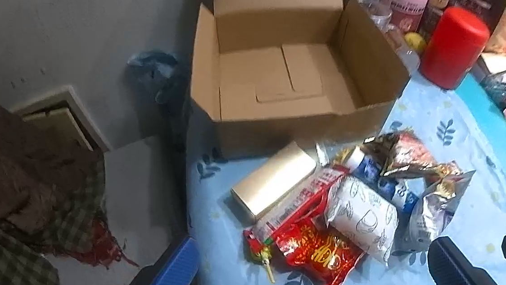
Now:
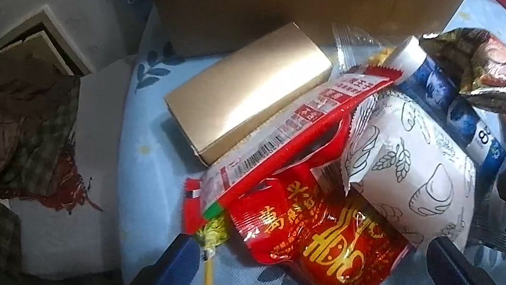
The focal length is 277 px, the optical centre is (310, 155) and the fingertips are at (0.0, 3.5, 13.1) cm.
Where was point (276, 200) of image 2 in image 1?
[296, 235]
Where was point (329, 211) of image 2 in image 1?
[321, 238]
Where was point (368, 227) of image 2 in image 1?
[341, 244]
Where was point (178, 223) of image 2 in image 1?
[242, 253]
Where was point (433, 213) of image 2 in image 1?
[368, 232]
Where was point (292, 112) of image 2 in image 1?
[298, 192]
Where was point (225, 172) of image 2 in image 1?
[269, 223]
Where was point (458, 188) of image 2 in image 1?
[381, 220]
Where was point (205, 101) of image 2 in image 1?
[254, 189]
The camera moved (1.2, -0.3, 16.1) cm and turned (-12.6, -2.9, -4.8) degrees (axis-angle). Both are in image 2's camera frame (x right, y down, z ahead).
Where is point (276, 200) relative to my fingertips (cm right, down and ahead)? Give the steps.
Same point in image 1: (296, 235)
Lens distortion: small
Corrected for the turn = (296, 235) rotated by (12.6, 2.9, 4.8) degrees = (306, 171)
Shift in x = 306 - 276 = 30 px
Pixels from centre = 306 - 310 = -4 px
Depth = (focal length × move right - pixels from centre × move ahead) / shift = (277 × 1.2 - (-4) × 16.1) / 30 = (332.4 - (-64.4)) / 30 = 396.8 / 30 = 13.2 cm
Right of the camera = (x - centre x) × depth / focal length = (276 - 310) × 13.2 / 277 = -1.6 cm
Down from the camera = (y - centre y) × depth / focal length = (200 - 155) × 13.2 / 277 = 2.1 cm
Offset = (right, down, depth) - fingertips = (-1.6, 2.1, 13.2) - (0.0, 3.5, 13.1) = (-1.6, -1.4, 0.1) cm
If I closed now, would that point be between the fingertips? maybe
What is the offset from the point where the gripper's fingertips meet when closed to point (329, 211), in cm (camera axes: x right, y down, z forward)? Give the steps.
Same point in image 1: (321, 238)
Lens distortion: too large to triangulate
Depth by eye ≈ 14.5 cm
Right of the camera = (x - centre x) × depth / focal length = (329 - 310) × 14.5 / 277 = 1.0 cm
Down from the camera = (y - centre y) × depth / focal length = (211 - 155) × 14.5 / 277 = 2.9 cm
Offset = (right, down, depth) - fingertips = (1.0, 2.9, 14.5) - (0.0, 3.5, 13.1) = (1.0, -0.6, 1.4) cm
If I closed now, would that point be between the fingertips? no
